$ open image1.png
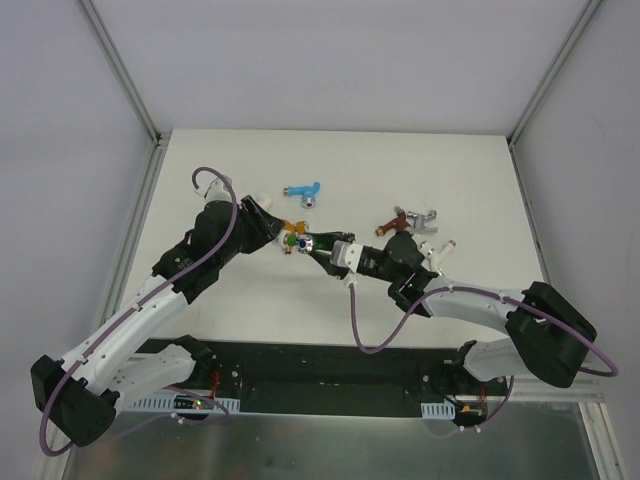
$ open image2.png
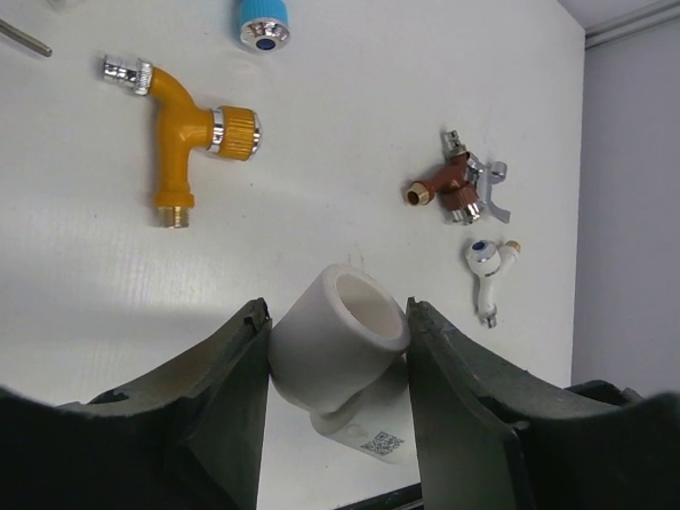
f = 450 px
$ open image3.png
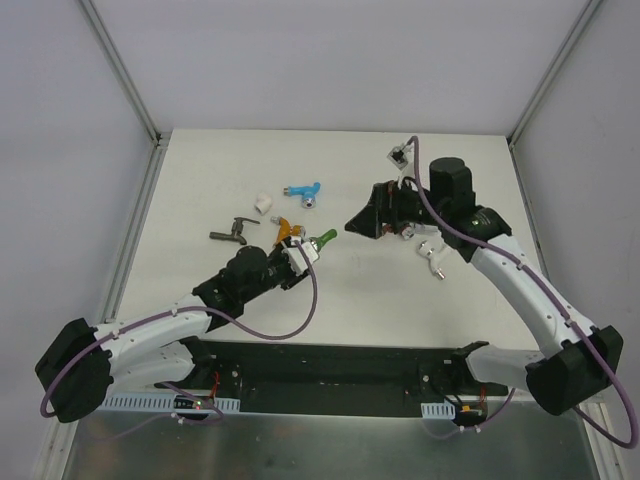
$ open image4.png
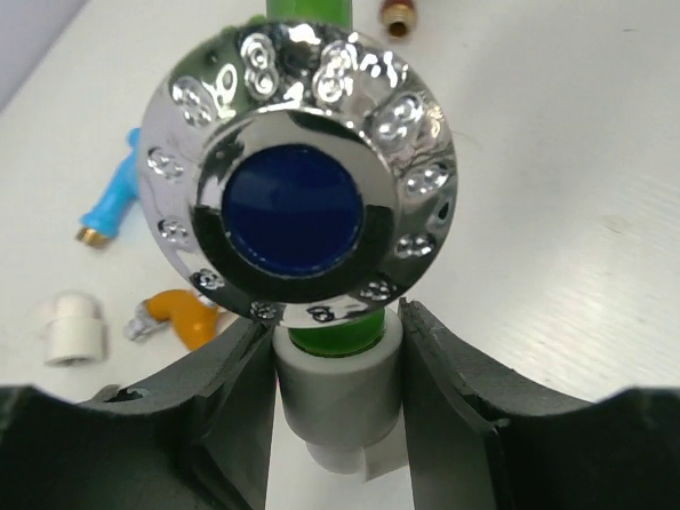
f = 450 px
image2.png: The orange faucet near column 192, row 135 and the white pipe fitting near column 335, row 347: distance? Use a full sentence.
From the orange faucet near column 192, row 135 to the white pipe fitting near column 335, row 347 it is 23 cm.
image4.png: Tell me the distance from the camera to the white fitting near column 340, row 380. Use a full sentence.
Looking through the camera, the white fitting near column 340, row 380 is about 11 cm away.
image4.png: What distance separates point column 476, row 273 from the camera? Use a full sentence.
Point column 476, row 273 lies at roughly 27 cm from the camera.
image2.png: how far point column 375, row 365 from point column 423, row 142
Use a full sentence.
The Euclidean distance from point column 375, row 365 to point column 423, row 142 measures 41 cm.
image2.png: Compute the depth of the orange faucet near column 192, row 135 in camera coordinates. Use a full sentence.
The z-distance from the camera to the orange faucet near column 192, row 135 is 30 cm.
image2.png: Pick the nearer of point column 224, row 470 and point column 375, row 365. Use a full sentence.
Comparing point column 224, row 470 with point column 375, row 365, the nearer to the camera is point column 224, row 470.
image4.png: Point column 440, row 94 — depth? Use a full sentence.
From the lens, point column 440, row 94 is about 31 cm away.
